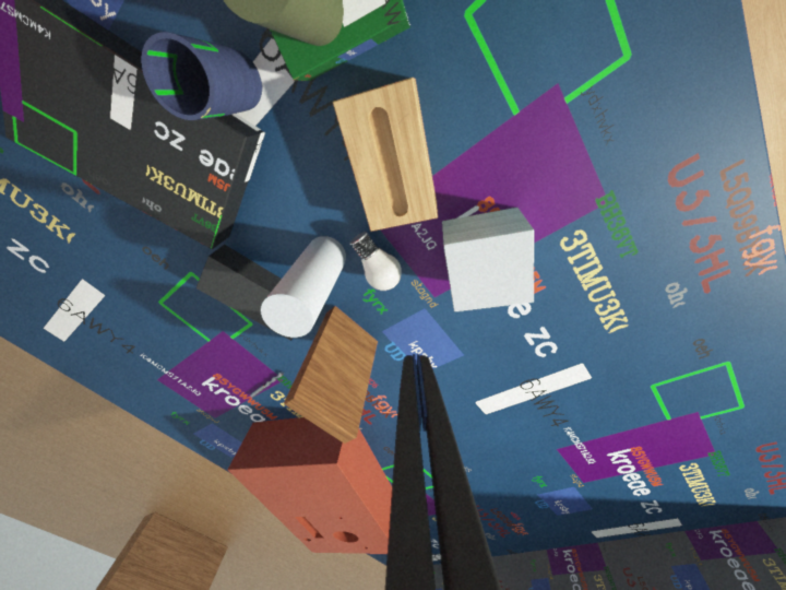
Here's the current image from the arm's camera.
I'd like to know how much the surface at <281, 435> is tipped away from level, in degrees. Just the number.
90

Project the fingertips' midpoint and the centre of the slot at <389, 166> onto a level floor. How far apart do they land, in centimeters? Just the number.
6

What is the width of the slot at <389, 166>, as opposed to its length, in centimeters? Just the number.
1

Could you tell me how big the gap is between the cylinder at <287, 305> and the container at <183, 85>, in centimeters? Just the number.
8

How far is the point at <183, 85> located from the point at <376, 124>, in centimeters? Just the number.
10

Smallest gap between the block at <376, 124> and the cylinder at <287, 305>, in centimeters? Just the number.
3

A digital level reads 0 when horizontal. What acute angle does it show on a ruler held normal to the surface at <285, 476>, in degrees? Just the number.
90

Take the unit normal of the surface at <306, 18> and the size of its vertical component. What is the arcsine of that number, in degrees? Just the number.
0

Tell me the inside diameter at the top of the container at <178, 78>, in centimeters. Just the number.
3

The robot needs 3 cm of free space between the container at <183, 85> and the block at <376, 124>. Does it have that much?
Yes

